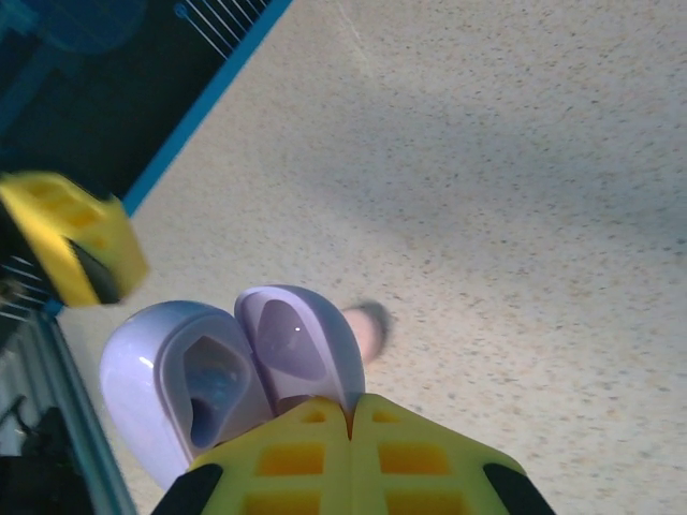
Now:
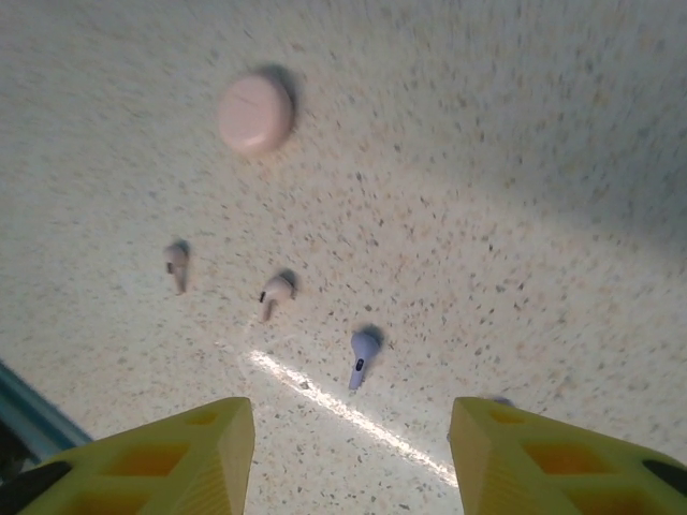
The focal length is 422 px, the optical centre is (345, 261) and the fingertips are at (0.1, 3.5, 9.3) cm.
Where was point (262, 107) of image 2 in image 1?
[361, 336]
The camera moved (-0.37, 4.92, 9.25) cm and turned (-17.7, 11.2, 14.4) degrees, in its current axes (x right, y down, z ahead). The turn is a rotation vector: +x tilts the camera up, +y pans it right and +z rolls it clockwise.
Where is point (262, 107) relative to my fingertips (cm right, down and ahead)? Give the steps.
Same point in image 1: (361, 336)
Lens distortion: small
Without the rotation = (361, 336) rotated by (17.7, -11.2, -14.4) degrees = (280, 210)
Parallax in y = 210 - 107 = 103 px
Pixels from centre = 210 - 261 = -51 px
Depth = (focal length * move down - pixels from centre * move ahead) / parallax = (422 * 4.92 - (-51) * 9.25) / 103 = (2076.24 - (-471.75)) / 103 = 2547.99 / 103 = 24.7 cm
Right of the camera = (x - centre x) * depth / focal length = (262 - 345) * 24.7 / 422 = -4.9 cm
Down from the camera = (y - centre y) * depth / focal length = (107 - 261) * 24.7 / 422 = -9.0 cm
Offset = (right, down, depth) - fingertips = (-4.9, -9.0, 24.7) - (0.1, 3.5, 9.3) = (-5.0, -12.5, 15.4) cm
If I closed now, would that point be between the fingertips? no
